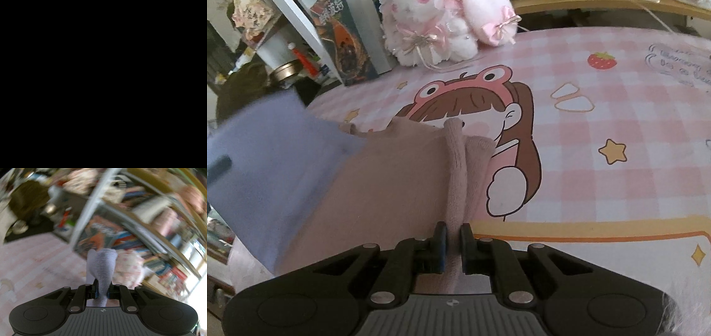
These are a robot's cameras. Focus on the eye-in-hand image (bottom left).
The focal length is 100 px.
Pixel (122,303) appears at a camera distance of 67 mm.
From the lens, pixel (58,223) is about 595 mm away.
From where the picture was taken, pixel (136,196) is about 452 mm away.
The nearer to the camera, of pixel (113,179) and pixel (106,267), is pixel (106,267).
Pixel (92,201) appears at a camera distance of 433 mm.
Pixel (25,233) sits 342 mm from the camera.
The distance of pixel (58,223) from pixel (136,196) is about 532 mm.
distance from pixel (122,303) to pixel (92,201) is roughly 495 mm
